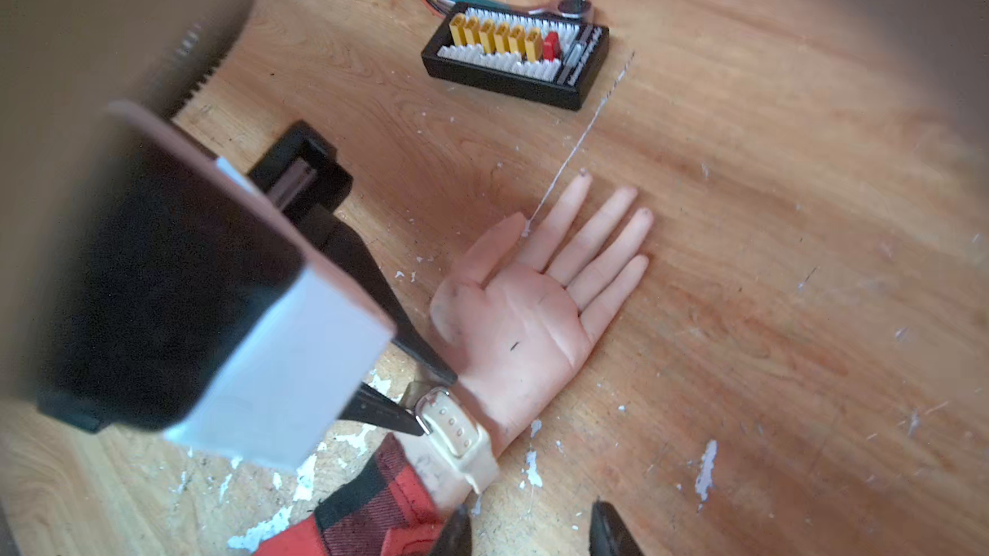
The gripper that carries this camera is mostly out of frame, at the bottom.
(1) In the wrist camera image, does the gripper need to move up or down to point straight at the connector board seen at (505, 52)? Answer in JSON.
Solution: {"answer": "up"}
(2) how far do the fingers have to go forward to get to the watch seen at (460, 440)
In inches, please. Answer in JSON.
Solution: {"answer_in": 2.5}
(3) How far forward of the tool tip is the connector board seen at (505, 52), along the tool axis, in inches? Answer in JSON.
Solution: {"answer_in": 11.8}
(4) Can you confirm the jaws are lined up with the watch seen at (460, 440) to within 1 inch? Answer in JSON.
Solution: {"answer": false}
